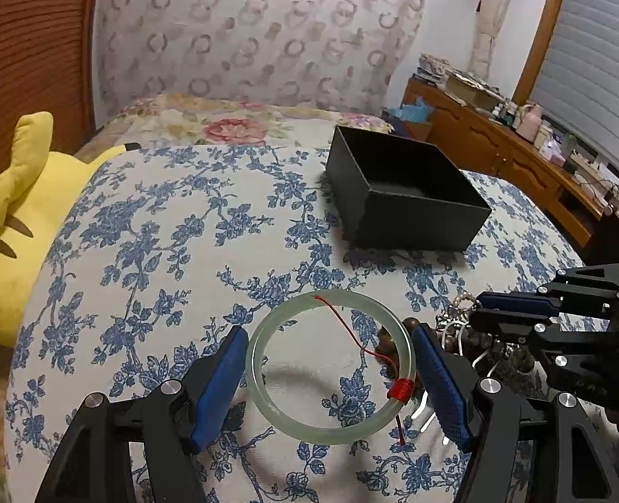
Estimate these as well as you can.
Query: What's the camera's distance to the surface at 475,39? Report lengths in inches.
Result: 58.5 in
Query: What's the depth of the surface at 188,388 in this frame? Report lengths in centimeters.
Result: 7.8 cm
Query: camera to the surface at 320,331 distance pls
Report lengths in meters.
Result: 0.177 m
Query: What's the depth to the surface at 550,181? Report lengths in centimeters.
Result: 98.7 cm
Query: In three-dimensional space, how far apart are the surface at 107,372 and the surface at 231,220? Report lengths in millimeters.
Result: 154 mm
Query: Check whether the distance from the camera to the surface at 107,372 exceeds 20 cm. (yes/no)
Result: no
